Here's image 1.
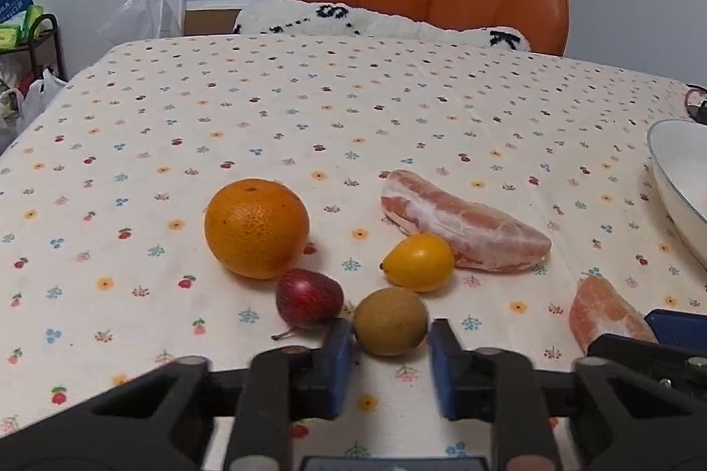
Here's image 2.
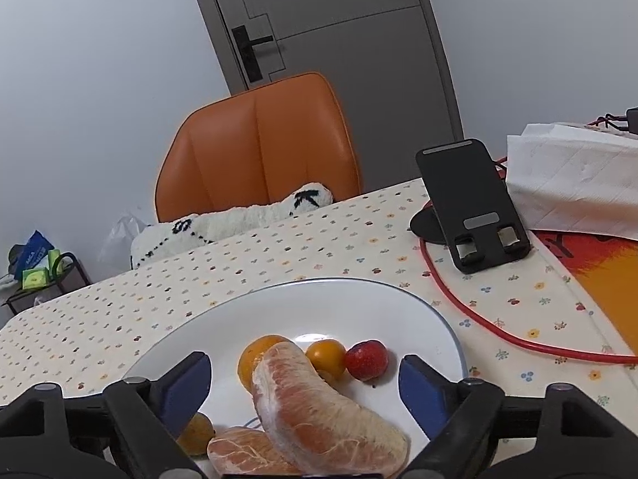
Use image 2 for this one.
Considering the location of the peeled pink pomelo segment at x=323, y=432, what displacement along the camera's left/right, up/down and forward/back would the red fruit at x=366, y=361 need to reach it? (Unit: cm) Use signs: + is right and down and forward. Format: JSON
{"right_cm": -2.6, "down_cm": 0.8, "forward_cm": -7.5}

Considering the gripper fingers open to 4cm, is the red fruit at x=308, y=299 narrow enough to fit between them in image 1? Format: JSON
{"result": true}

